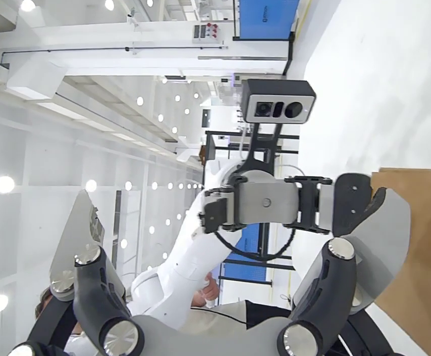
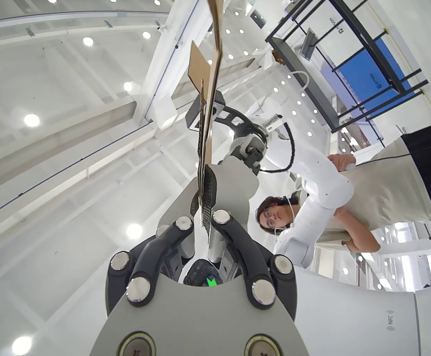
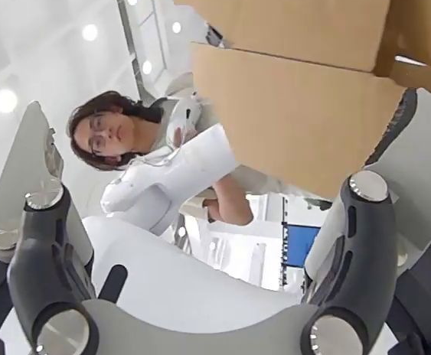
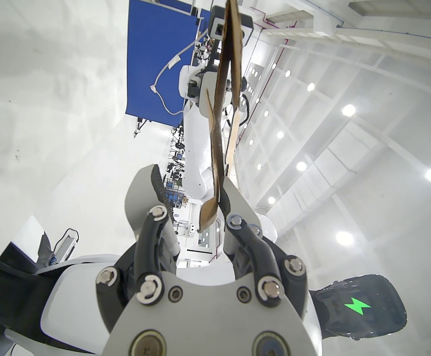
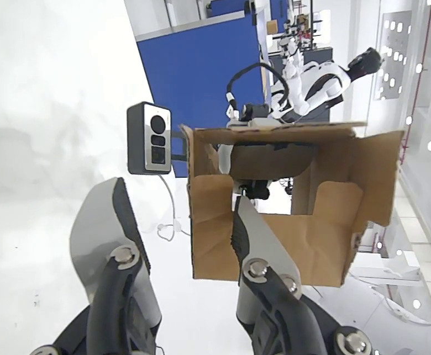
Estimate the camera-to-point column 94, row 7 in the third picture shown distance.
It's roughly 4.32 m from the lens.
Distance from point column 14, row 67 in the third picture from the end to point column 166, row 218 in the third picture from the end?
My estimate is 3.69 m.
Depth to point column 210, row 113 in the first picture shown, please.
Roughly 5.51 m from the viewpoint.
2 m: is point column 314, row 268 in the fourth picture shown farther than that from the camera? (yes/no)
yes
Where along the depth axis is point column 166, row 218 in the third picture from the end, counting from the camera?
It's 0.70 m away.
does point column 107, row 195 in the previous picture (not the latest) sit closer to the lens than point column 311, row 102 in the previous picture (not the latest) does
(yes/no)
yes
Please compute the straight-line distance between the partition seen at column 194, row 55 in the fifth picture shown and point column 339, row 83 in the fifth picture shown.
roughly 1.50 m
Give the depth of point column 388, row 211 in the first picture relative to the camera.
Its depth is about 0.08 m.
